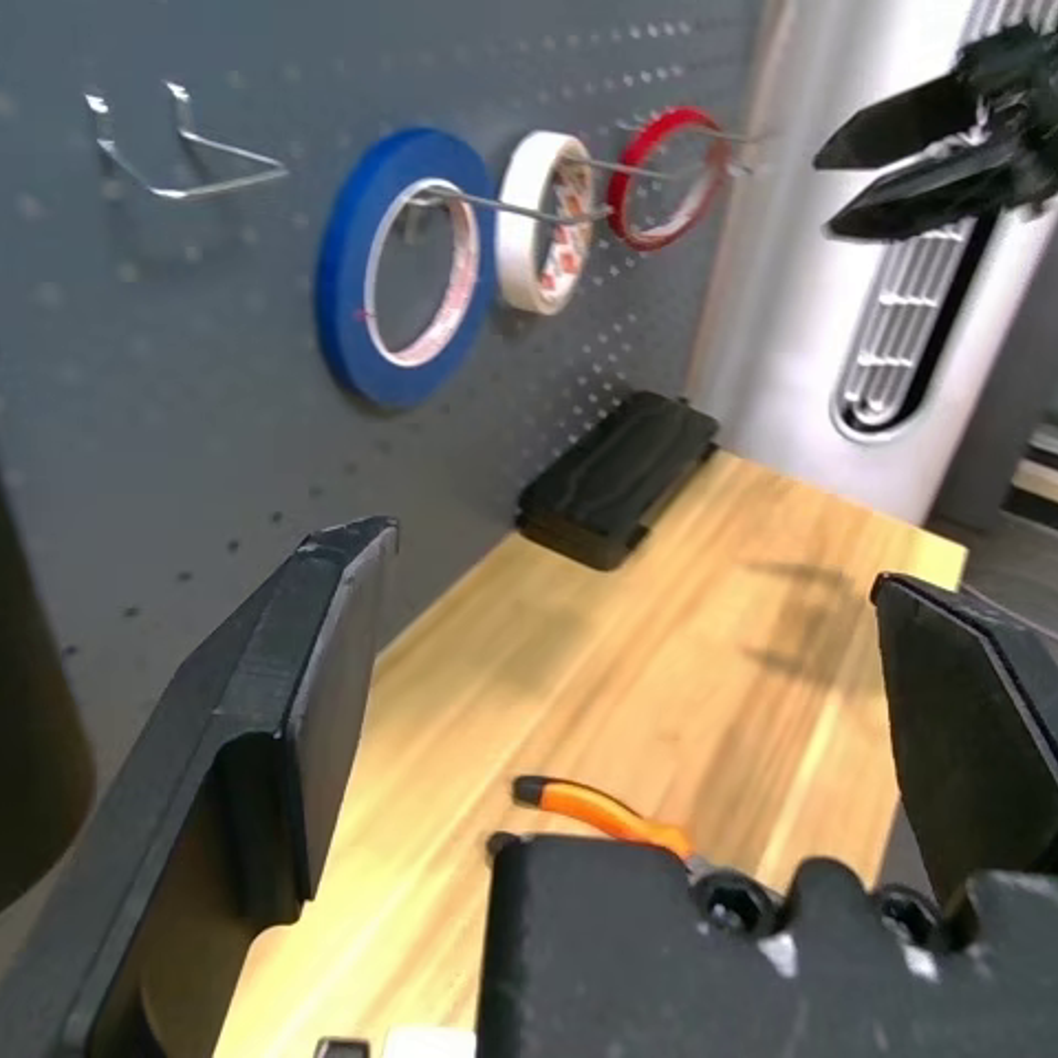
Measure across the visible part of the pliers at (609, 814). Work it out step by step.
Real size ≈ 9.1 cm
Opposite edges: (515, 782), (690, 842)
Size in pixels = √((690 − 515)² + (842 − 782)²) = 185 px
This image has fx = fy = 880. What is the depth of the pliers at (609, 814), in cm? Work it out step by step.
Distance = focal length × real size ÷ size in pixels = 880 × 9.1 ÷ 185 = 43.3 cm
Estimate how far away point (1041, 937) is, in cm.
6.4
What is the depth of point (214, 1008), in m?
0.08
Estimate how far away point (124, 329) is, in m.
0.26
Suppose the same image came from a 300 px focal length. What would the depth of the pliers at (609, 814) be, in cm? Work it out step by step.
Distance = focal length × real size ÷ size in pixels = 300 × 9.1 ÷ 185 = 14.8 cm
